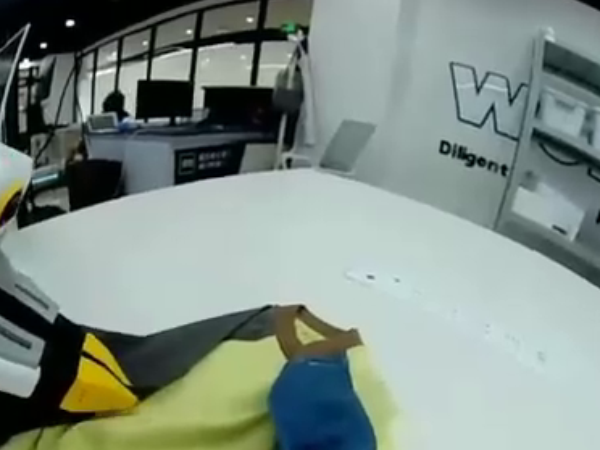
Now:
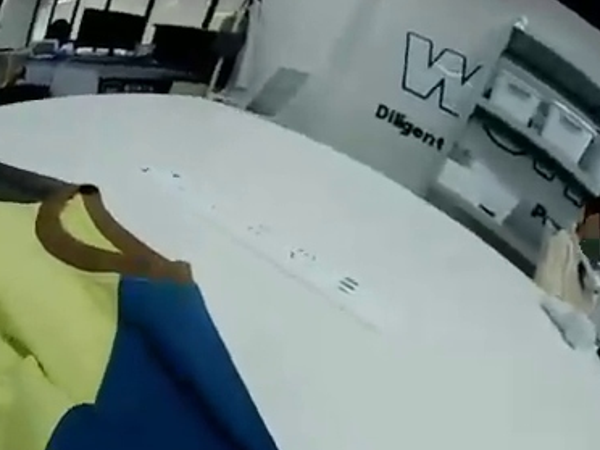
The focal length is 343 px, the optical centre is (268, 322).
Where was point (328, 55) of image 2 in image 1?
[385, 100]
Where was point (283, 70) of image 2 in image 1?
[346, 122]
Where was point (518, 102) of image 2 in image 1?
[565, 115]
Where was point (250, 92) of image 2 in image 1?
[319, 148]
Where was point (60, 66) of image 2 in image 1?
[129, 141]
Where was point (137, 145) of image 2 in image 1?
[335, 246]
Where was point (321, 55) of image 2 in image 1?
[379, 101]
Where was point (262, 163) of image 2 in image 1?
[427, 250]
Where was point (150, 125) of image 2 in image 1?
[315, 216]
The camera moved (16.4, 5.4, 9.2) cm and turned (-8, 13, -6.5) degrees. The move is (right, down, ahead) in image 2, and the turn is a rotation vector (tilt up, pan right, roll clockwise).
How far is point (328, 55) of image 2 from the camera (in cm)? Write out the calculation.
In image 1: (385, 100)
Lens distortion: too large to triangulate
Depth by eye ≈ 167.1 cm
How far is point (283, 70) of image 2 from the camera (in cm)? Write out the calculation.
In image 1: (346, 122)
Lens distortion: too large to triangulate
Depth by eye ≈ 173.5 cm
